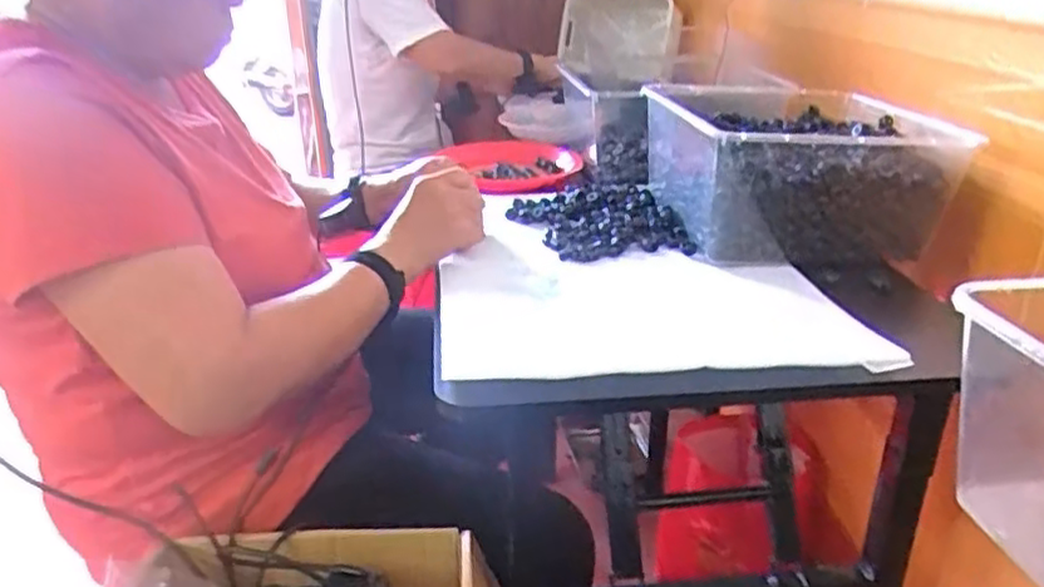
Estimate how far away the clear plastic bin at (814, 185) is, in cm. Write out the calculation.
Opposite edges: (648, 130), (986, 141)
Physical span ≈ 41.7 cm
Span in pixels = √((986 − 648)² + (141 − 130)²) = 338 px
Focal length ≈ 770 px
Distance = focal length × physical span ÷ span in pixels = 770 × 41.7 ÷ 338 = 95.0 cm
